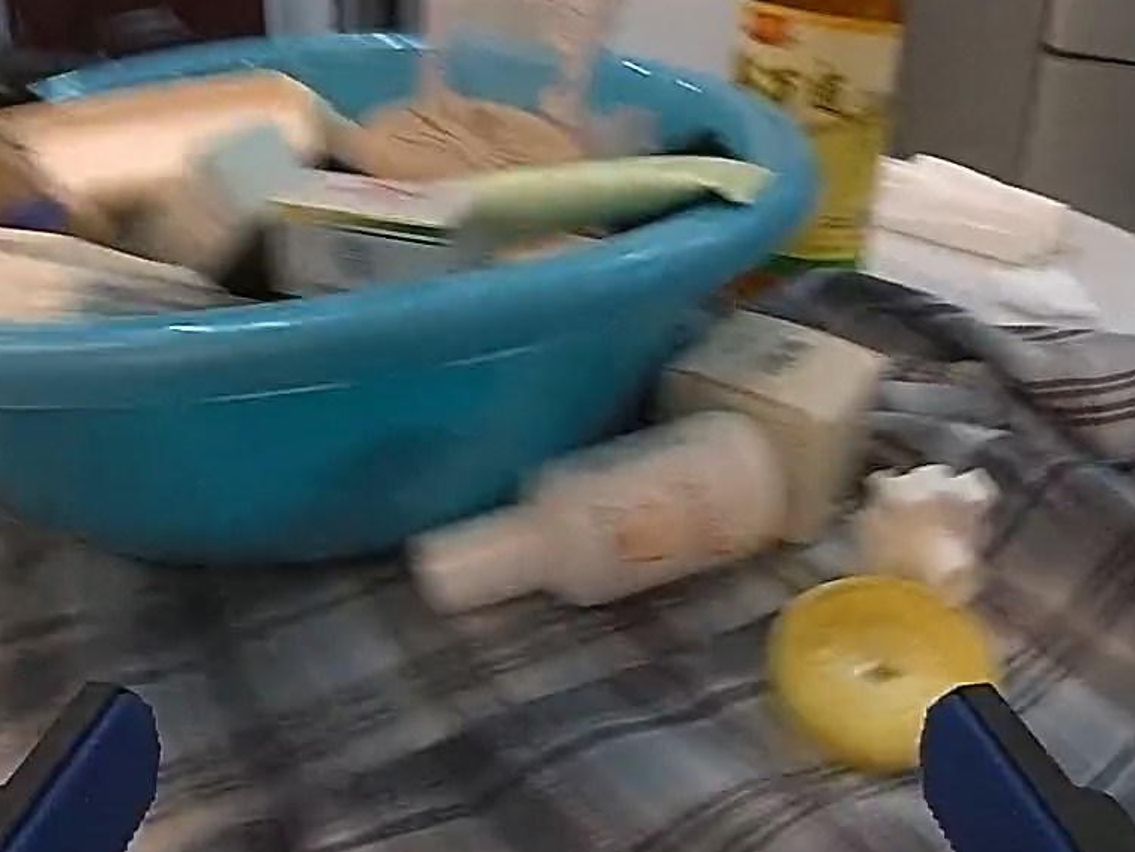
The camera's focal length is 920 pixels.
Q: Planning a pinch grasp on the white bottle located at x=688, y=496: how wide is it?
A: 1.5 inches
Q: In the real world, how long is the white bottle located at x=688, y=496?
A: 3.8 inches
